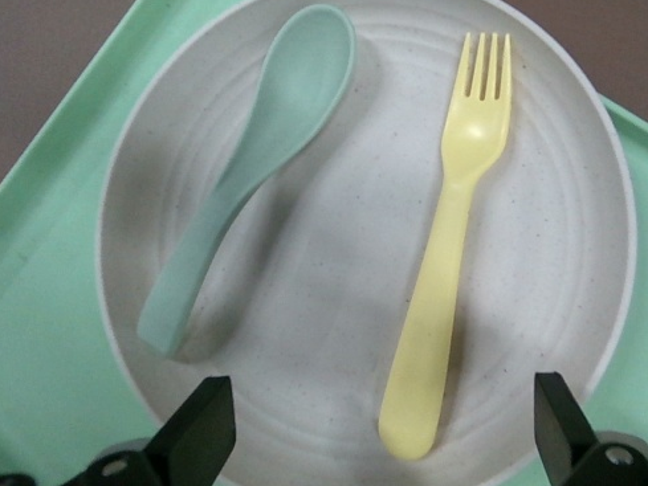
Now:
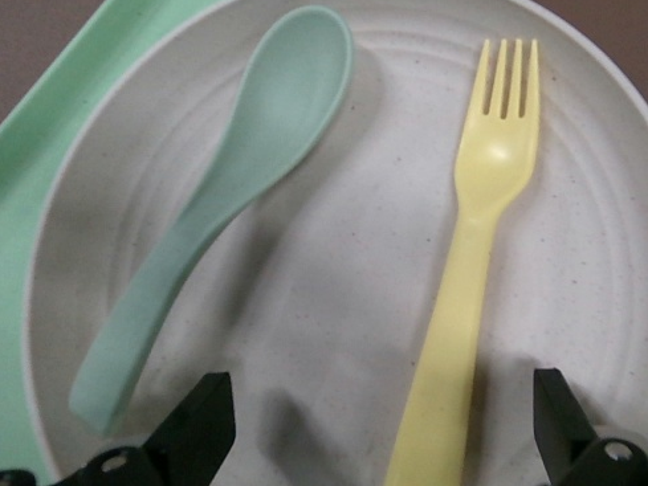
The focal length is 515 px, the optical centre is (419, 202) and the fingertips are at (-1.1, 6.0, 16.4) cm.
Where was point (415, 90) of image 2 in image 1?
[408, 75]
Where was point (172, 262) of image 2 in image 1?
[213, 222]
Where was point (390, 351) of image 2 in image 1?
[388, 291]
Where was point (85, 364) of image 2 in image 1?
[148, 302]
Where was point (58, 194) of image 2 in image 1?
[116, 166]
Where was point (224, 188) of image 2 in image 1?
[251, 160]
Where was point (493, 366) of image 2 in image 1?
[471, 302]
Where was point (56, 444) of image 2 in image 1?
[130, 361]
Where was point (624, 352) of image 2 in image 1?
[575, 291]
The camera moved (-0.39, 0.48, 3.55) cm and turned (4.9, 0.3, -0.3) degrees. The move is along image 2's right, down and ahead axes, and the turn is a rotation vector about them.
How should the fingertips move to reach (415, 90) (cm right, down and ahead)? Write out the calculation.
Match in image 1: (408, 75)
Lens distortion: small
Without the rotation = (408, 75) rotated by (-4.9, -0.3, 0.3) degrees = (406, 121)
Shift in y = 121 - 90 = 31 px
Pixels from centre = 121 - 202 = -81 px
Depth = (focal length · move down - pixels from centre · move ahead) / shift = (515 · 0.48 - (-81) · 3.55) / 31 = (247.2 - (-287.55)) / 31 = 534.75 / 31 = 17.2 cm
Right of the camera = (x - centre x) · depth / focal length = (415 - 419) · 17.2 / 515 = -0.1 cm
Down from the camera = (y - centre y) · depth / focal length = (90 - 202) · 17.2 / 515 = -3.7 cm
Offset = (right, down, depth) - fingertips = (-0.1, -3.7, 17.2) - (-1.1, 6.0, 16.4) = (1.0, -9.7, 0.8) cm
If I closed now, would that point be between the fingertips? no
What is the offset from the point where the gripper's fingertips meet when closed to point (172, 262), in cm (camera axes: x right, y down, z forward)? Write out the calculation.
Match in image 1: (213, 222)
Lens distortion: small
Without the rotation = (213, 222) rotated by (-4.9, -0.3, 0.3) degrees = (208, 265)
Shift in x = 208 - 172 = 36 px
Pixels from centre = 208 - 419 = -211 px
Depth = (focal length · move right - pixels from centre · move ahead) / shift = (515 · (-0.39) - (-211) · 3.55) / 36 = (-200.85 - (-749.05)) / 36 = 548.2 / 36 = 15.2 cm
Right of the camera = (x - centre x) · depth / focal length = (172 - 419) · 15.2 / 515 = -7.3 cm
Down from the camera = (y - centre y) · depth / focal length = (262 - 202) · 15.2 / 515 = 1.8 cm
Offset = (right, down, depth) - fingertips = (-7.3, 1.8, 15.2) - (-1.1, 6.0, 16.4) = (-6.2, -4.2, -1.2) cm
If I closed now, would that point be between the fingertips? no
